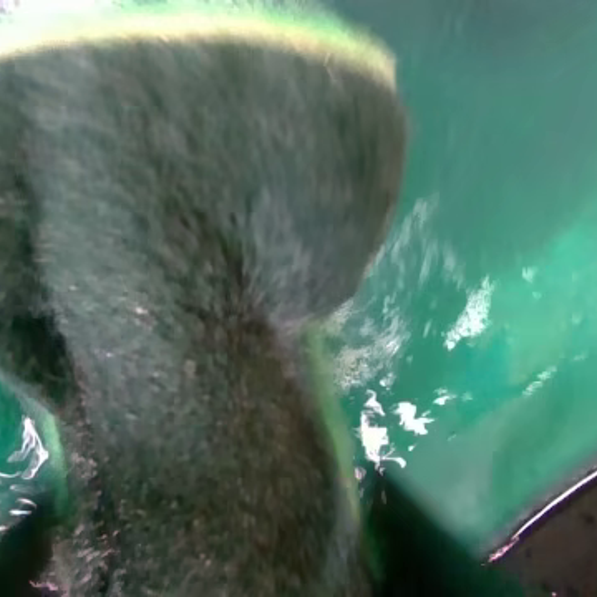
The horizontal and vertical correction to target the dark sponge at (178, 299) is 0.6 centimetres left and 4.1 centimetres up.
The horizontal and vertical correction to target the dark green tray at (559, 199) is 5.9 centimetres right and 4.7 centimetres up.
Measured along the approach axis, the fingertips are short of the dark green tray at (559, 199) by 2.0 centimetres.
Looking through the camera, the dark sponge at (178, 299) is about 7.1 centimetres away.
